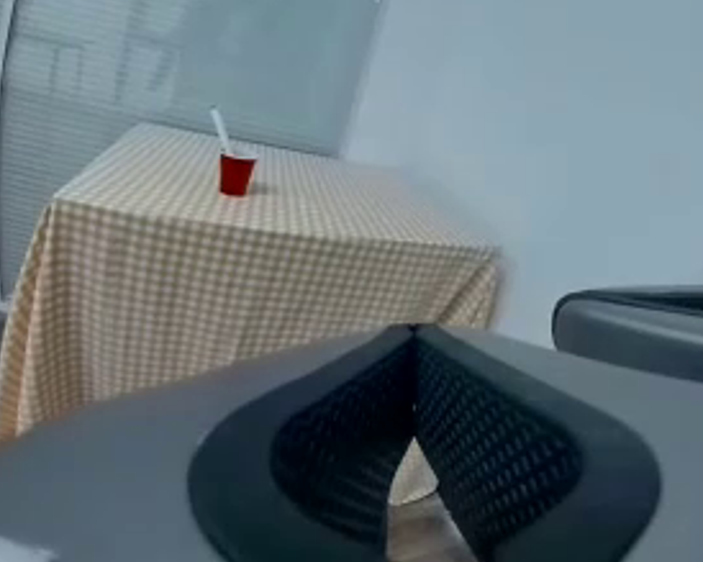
> So which is further, the spot at pixel (x=465, y=114) or the spot at pixel (x=586, y=373)?
The spot at pixel (x=465, y=114)
> Please tell me the depth of the spot at pixel (x=514, y=314) as seen from the camera.
80.5 cm
> Give me the direct distance from the spot at pixel (x=683, y=65) to the spot at pixel (x=514, y=314).
58.3 cm
> Which is nearer to the camera, would you say: the spot at pixel (x=683, y=65) or the spot at pixel (x=504, y=70)?
The spot at pixel (x=683, y=65)
